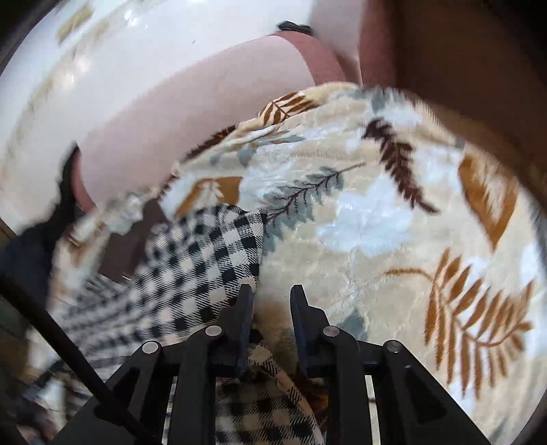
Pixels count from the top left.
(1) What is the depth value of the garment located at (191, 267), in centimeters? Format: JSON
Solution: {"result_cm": 20.5}
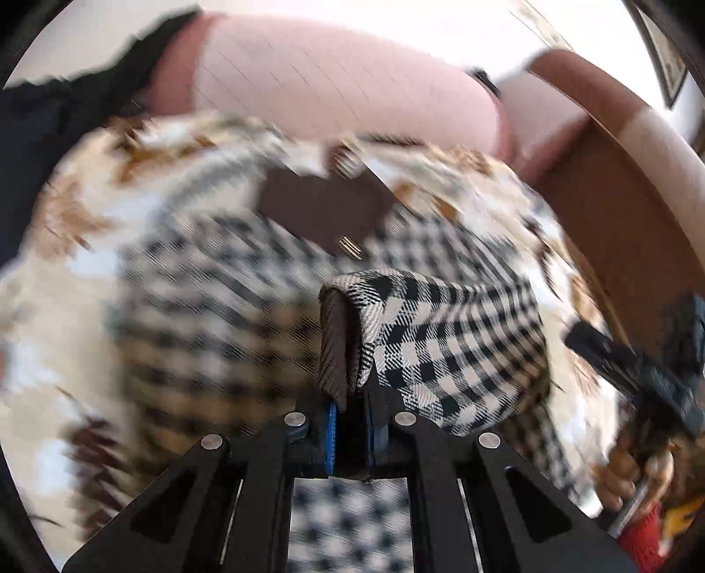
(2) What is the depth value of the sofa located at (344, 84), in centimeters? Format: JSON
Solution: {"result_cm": 35.4}
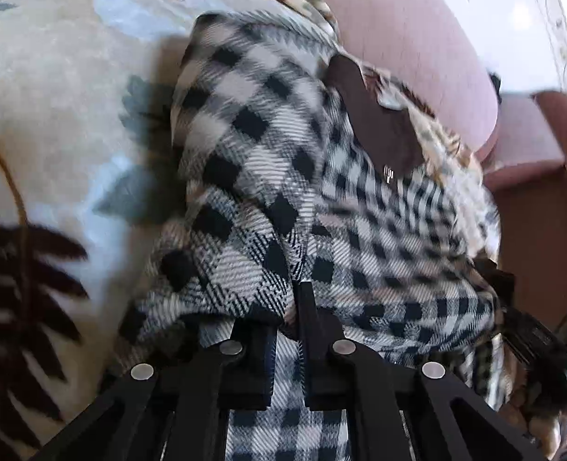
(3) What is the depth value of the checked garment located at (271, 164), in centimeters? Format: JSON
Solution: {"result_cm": 12.0}
